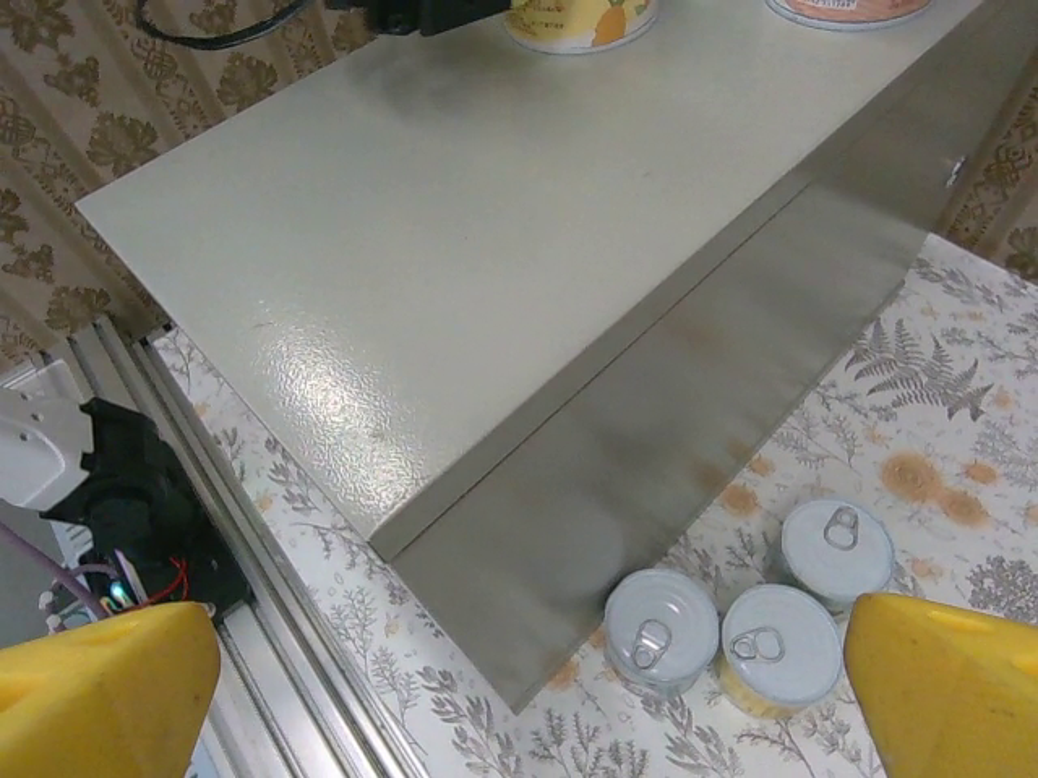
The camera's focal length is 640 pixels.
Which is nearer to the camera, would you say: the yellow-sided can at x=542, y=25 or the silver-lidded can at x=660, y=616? The yellow-sided can
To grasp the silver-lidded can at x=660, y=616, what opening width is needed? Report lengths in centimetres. 7.3 cm
